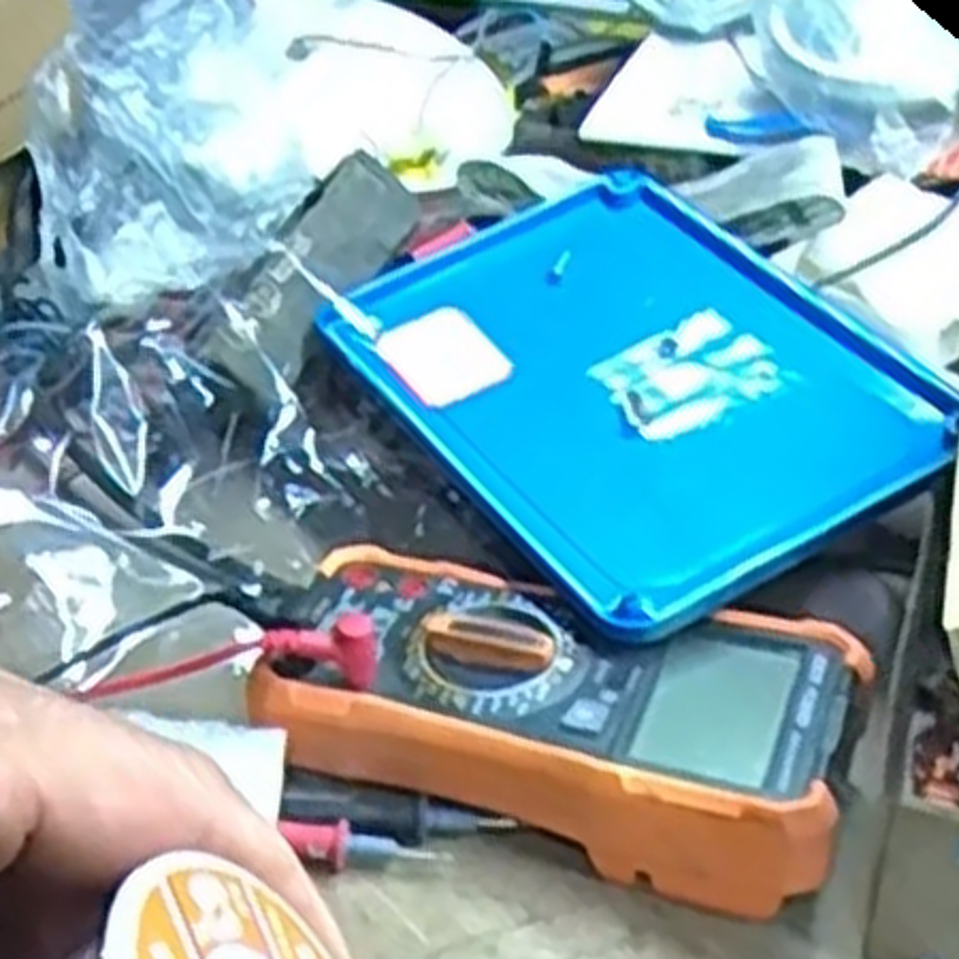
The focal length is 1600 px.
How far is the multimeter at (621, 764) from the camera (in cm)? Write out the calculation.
Edge pixels: (254, 663), (840, 813)
Actual span ≈ 18.4 cm
Apparent span = √((840 − 254)² + (813 − 663)²) = 605 px
Depth = focal length × actual span / apparent span = 1600 × 18.4 / 605 = 48.7 cm
